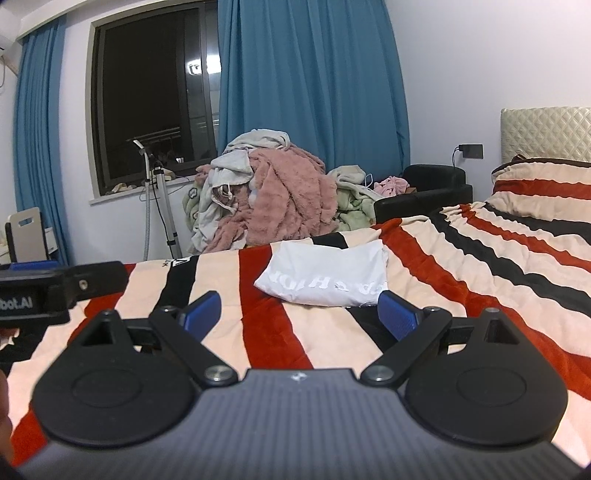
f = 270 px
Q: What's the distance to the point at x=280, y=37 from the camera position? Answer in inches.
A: 62.7 in.
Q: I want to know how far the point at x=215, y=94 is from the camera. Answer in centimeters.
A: 173.6 cm.
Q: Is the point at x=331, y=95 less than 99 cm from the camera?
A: No.
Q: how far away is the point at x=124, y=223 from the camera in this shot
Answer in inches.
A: 63.9 in.
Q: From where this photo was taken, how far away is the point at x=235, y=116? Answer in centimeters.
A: 164.3 cm.
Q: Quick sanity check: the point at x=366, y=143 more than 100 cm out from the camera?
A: Yes.
